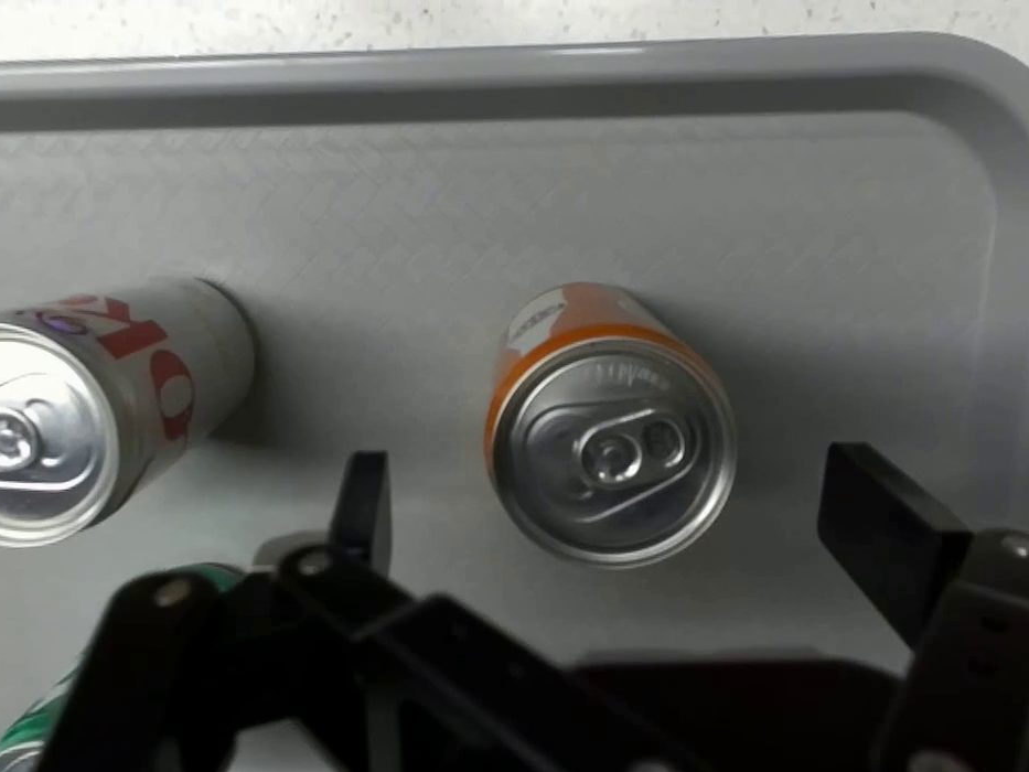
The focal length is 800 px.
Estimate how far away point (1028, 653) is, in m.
0.084
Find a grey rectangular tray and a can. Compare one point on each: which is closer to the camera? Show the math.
Grey rectangular tray: pixel (823, 189), depth ≈ 25.9 cm
Can: pixel (611, 428), depth ≈ 17.3 cm
Compare the depths: 17.3 < 25.9
Closer to the camera: can
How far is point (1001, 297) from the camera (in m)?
0.258
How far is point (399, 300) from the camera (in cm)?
27.8
